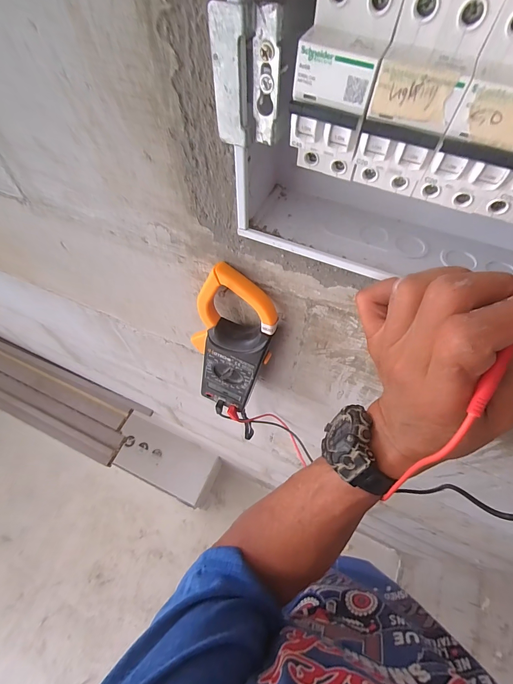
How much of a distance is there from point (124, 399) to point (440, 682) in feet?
3.236

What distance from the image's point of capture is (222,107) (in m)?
0.172

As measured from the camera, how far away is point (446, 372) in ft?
0.509

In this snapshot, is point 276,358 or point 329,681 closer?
point 329,681

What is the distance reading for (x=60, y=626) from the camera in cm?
119.8

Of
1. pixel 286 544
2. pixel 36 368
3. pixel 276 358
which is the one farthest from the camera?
pixel 36 368

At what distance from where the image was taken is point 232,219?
241 millimetres

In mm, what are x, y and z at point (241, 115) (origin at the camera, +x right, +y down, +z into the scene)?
(-8, -124, 173)

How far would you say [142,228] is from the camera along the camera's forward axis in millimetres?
291

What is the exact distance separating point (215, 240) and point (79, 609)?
5.391ft

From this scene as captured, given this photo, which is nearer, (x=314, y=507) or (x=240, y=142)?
(x=240, y=142)

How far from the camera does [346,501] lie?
26.2cm

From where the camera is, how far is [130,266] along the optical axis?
0.363 m

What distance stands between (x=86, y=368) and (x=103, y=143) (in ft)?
2.780

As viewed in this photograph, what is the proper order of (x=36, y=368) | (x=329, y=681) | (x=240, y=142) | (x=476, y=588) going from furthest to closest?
(x=36, y=368), (x=476, y=588), (x=329, y=681), (x=240, y=142)

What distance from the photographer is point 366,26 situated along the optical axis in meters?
0.137

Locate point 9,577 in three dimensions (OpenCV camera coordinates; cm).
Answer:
(-101.8, 97.0, 128.4)

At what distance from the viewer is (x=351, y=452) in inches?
9.56

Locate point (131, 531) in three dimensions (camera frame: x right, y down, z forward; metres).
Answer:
(-0.557, 0.842, 1.384)

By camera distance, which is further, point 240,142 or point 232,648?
point 232,648

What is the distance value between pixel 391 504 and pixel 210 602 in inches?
23.28

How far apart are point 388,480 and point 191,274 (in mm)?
256

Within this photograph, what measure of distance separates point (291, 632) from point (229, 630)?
0.241 ft
